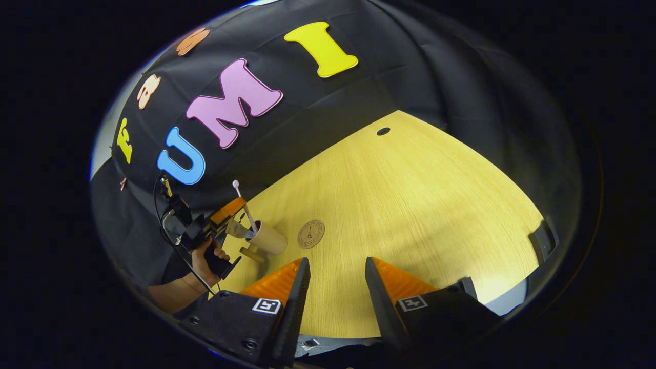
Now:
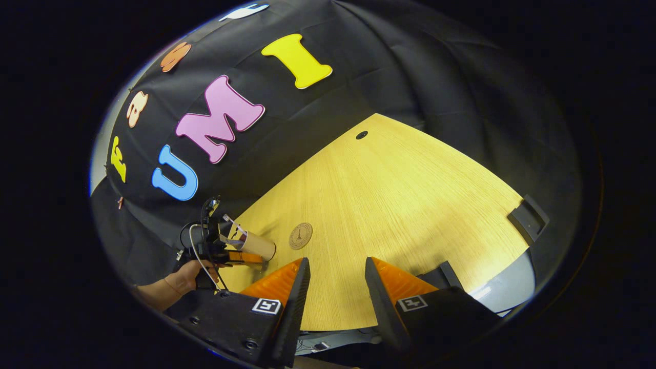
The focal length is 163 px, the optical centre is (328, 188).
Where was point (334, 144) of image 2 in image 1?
[353, 138]
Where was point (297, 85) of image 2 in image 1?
[319, 73]
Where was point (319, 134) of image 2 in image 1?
[338, 126]
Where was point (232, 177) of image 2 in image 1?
[242, 163]
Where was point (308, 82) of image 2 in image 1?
[332, 71]
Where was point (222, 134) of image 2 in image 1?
[235, 118]
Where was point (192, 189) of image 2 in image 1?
[199, 174]
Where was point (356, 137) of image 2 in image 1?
[378, 133]
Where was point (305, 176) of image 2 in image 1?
[319, 169]
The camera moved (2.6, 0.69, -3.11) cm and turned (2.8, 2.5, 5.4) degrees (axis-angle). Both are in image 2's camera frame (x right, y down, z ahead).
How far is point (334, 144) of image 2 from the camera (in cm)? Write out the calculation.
In image 1: (353, 138)
Lens distortion: too large to triangulate
Depth by eye ≈ 68.2 cm
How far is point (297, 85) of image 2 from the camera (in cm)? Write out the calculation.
In image 1: (319, 73)
Lens distortion: too large to triangulate
Depth by eye ≈ 50.5 cm
